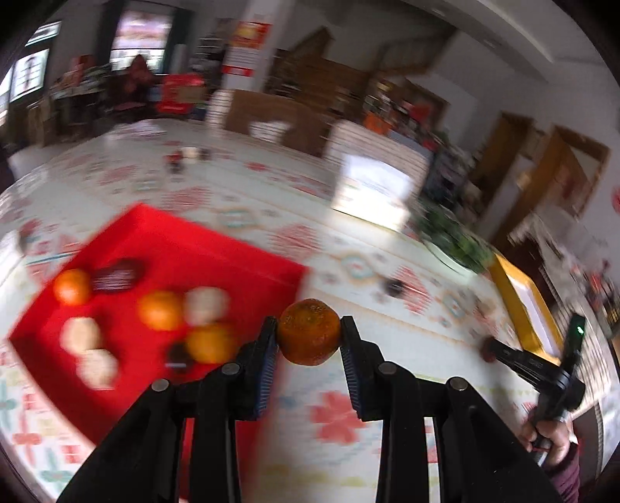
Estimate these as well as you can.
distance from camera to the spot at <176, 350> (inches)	6
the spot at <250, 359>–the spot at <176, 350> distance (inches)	4
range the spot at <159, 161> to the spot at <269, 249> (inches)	13
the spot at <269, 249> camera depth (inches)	12
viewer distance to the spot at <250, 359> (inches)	3
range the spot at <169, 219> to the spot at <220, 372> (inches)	9
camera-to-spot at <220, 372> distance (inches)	3
